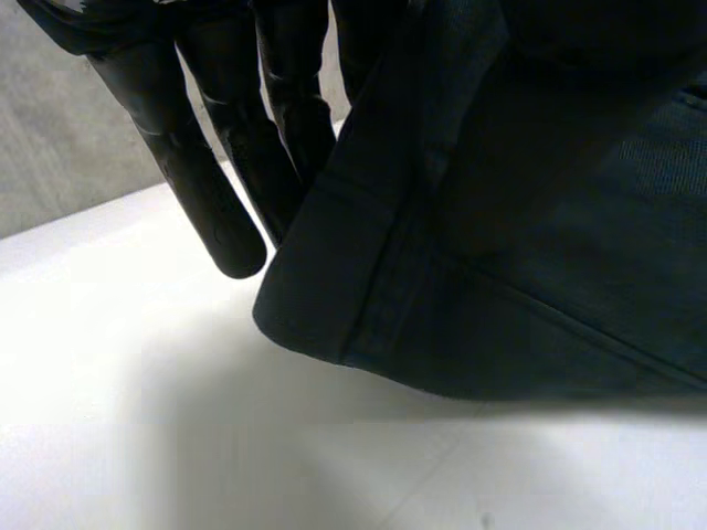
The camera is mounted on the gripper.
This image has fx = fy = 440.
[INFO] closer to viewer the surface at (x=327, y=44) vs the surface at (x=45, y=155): The surface at (x=45, y=155).
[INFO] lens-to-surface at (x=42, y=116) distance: 47.4 cm.
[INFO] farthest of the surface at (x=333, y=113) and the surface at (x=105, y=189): The surface at (x=333, y=113).
